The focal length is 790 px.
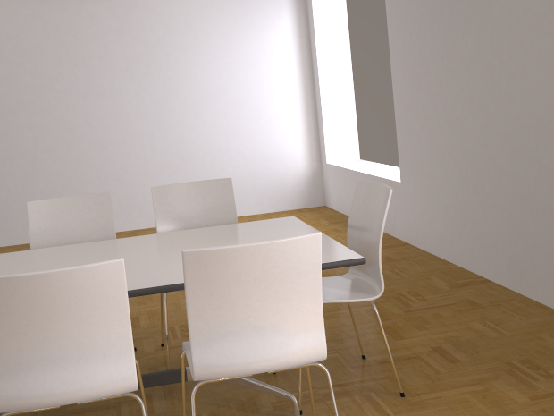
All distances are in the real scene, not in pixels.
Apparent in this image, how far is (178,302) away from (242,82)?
4.00 m

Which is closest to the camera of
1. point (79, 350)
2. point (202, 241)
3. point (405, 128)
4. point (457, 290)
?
point (79, 350)

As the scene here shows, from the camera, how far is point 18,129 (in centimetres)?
853

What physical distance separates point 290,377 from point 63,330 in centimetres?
165

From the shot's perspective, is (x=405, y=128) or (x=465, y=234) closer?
(x=465, y=234)

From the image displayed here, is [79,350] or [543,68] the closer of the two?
[79,350]

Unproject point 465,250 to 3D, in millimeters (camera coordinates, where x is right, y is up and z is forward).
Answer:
(1346, -297, 5755)

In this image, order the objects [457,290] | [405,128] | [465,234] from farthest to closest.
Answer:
[405,128], [465,234], [457,290]

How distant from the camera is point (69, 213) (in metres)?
4.48

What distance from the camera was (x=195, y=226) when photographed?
460 centimetres

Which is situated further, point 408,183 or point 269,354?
point 408,183

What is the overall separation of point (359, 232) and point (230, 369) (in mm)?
1357

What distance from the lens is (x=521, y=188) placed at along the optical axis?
15.9ft

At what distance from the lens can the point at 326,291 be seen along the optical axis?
3.70 metres

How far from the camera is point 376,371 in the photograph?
3.95 metres

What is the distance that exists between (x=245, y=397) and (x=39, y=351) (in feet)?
4.63

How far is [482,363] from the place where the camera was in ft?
12.9

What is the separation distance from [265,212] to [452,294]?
4.29 m

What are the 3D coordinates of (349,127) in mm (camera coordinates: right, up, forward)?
(836, 926, 9095)

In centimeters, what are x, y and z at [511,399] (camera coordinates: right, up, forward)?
(100, -82, 349)

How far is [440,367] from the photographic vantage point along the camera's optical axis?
155 inches

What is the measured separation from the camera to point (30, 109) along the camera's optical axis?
28.0ft

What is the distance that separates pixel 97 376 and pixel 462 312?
8.94 feet
